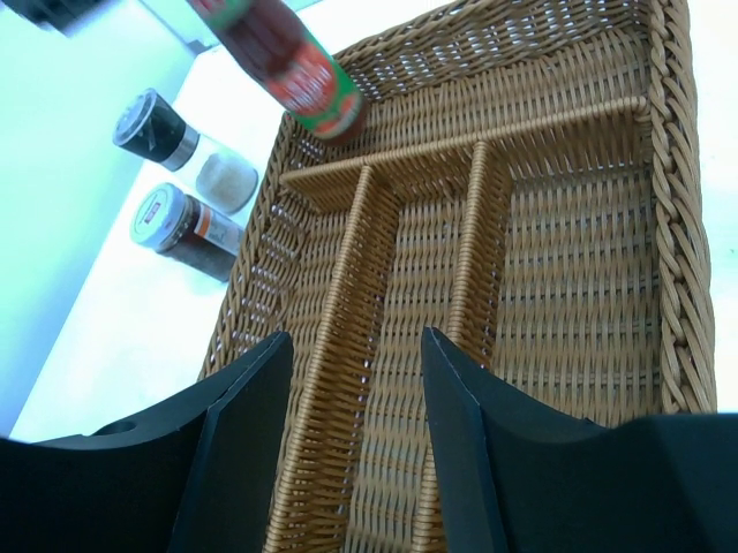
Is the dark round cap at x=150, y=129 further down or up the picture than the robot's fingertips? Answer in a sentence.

In the picture, the dark round cap at x=150, y=129 appears further up.

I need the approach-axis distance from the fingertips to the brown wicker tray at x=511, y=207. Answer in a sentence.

The gripper's remaining advance to be level with the brown wicker tray at x=511, y=207 is 0.14 m.

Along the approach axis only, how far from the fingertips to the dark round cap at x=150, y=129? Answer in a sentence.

The remaining forward travel before the fingers are even with the dark round cap at x=150, y=129 is 0.28 m.

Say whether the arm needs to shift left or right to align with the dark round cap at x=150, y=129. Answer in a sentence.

Compared with the jaws, the dark round cap at x=150, y=129 is off to the left.

